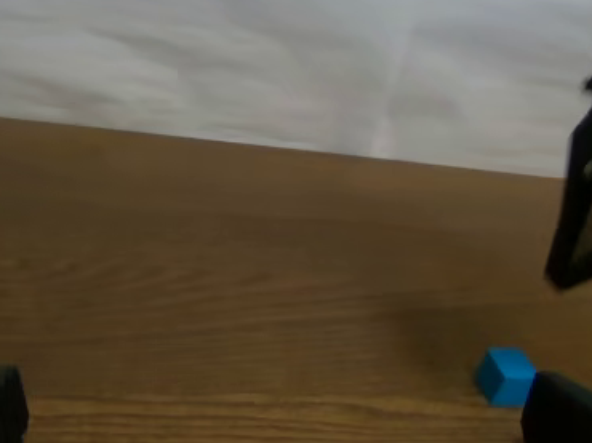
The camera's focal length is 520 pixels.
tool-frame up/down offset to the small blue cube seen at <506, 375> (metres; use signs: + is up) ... -0.17
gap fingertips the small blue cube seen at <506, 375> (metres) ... 0.29
